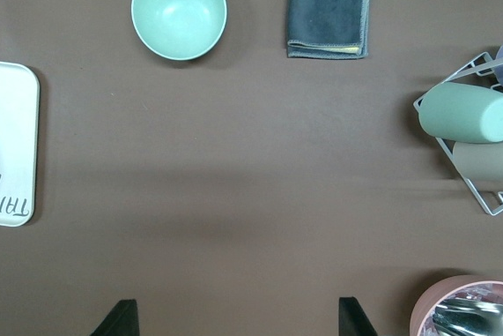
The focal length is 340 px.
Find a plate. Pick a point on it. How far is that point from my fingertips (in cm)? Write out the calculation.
Where the fingertips would meet: pixel (239, 302), depth: about 16.4 cm
Plate: pixel (8, 86), depth: about 54.5 cm
Ahead = object depth - fingertip depth = 54.5 - 16.4 = 38.1 cm
Right of the fingertips: about -39.9 cm
Down from the fingertips: about -20.8 cm
Distance = sqrt(ahead^2 + right^2 + down^2) = sqrt(38.1^2 + (-39.9)^2 + (-20.8)^2) = 59.0 cm
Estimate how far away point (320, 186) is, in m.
0.56
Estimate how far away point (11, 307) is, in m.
0.60
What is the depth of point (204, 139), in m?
0.55
